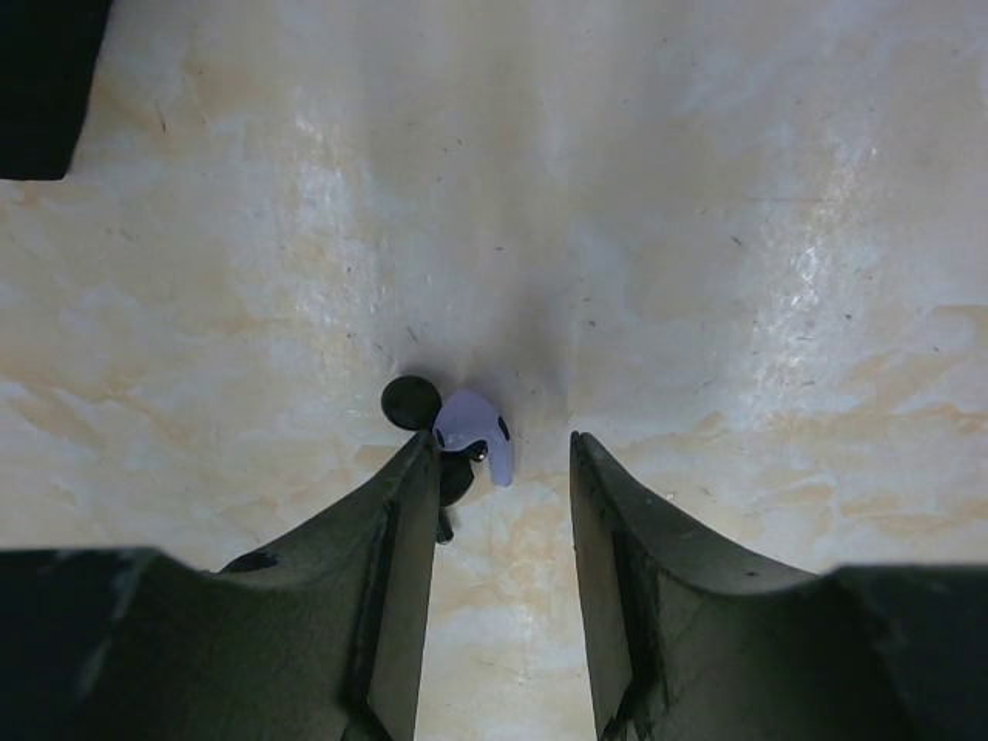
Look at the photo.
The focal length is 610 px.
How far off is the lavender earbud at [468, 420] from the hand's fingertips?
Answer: Something like 0.5 inches.
